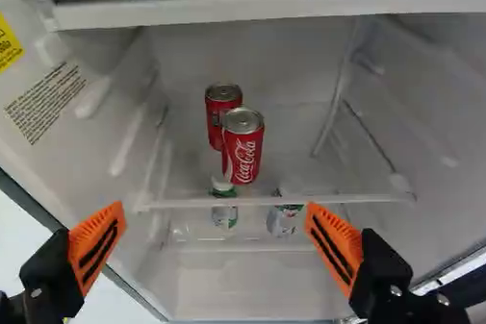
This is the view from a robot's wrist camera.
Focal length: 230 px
<question>To reach the fridge at (63, 44) from the image centre, should the gripper move towards or away from the image's right edge?</question>
<answer>away from</answer>
<question>When adding a border on one side to centre the fridge at (63, 44), which side gets the border, left or right?</question>
<answer>left</answer>
